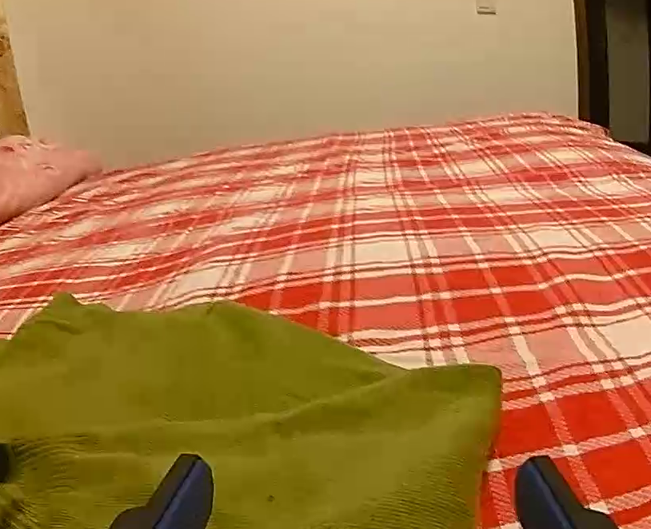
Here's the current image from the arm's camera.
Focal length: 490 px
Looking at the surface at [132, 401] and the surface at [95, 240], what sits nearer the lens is the surface at [132, 401].
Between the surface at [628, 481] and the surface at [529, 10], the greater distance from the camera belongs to the surface at [529, 10].
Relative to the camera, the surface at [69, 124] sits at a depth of 1909 mm.
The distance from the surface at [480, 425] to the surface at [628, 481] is 72 mm.
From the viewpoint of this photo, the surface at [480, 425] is 190 mm away.
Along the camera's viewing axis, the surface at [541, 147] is 781 mm out.
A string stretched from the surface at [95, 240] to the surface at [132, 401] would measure 467 mm.
